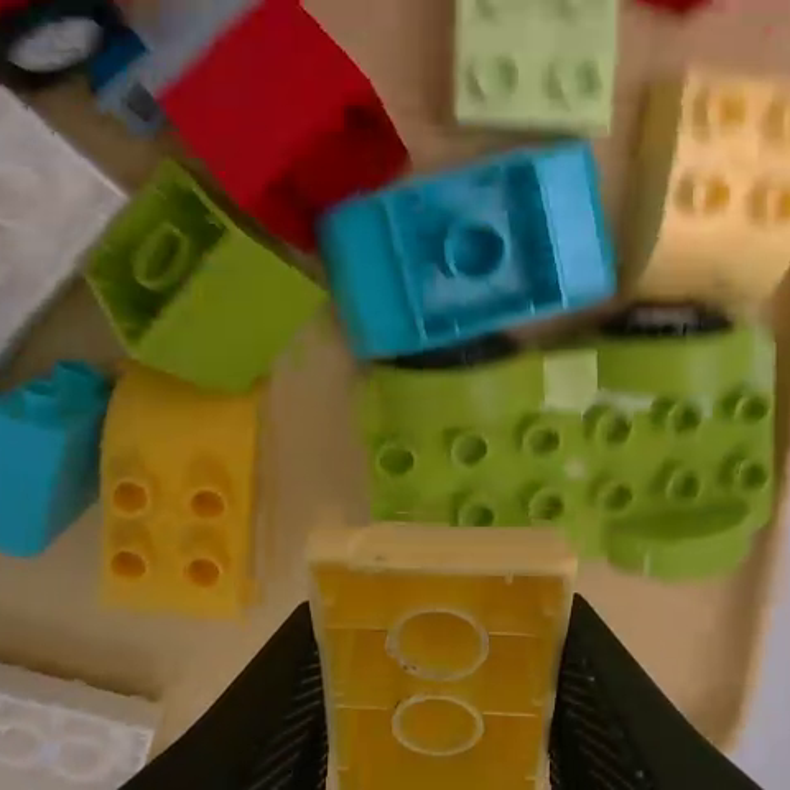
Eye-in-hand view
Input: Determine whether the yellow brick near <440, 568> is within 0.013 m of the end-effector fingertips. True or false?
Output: false
